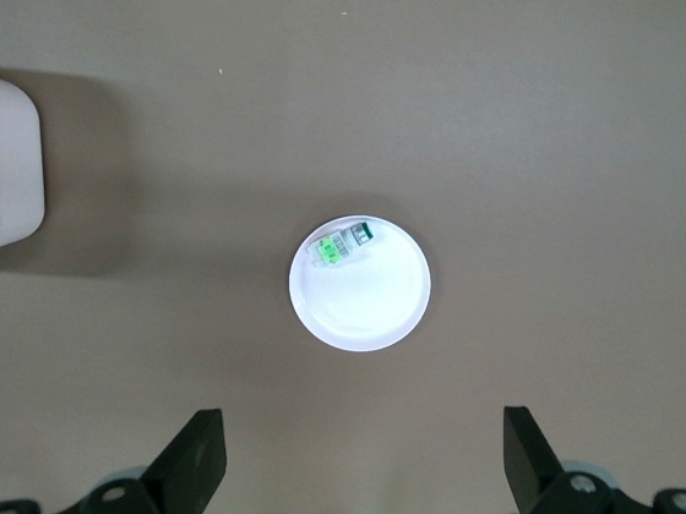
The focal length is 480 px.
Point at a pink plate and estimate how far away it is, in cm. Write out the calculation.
Location: (381, 304)
Edge pixels: (310, 234), (408, 332)
Apparent size = √((408 − 310)² + (332 − 234)²) = 139 px
Actual size ≈ 18.4 cm
Distance = focal length × actual size ÷ apparent size = 480 × 18.4 ÷ 139 = 63.5 cm
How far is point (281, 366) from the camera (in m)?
0.660
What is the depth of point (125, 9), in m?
0.566
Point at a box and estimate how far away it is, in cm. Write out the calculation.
Location: (14, 162)
Edge pixels: (22, 91), (22, 239)
Apparent size = 239 − 91 = 148 px
Actual size ≈ 17.7 cm
Distance = focal length × actual size ÷ apparent size = 480 × 17.7 ÷ 148 = 57.4 cm
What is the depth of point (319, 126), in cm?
59.8
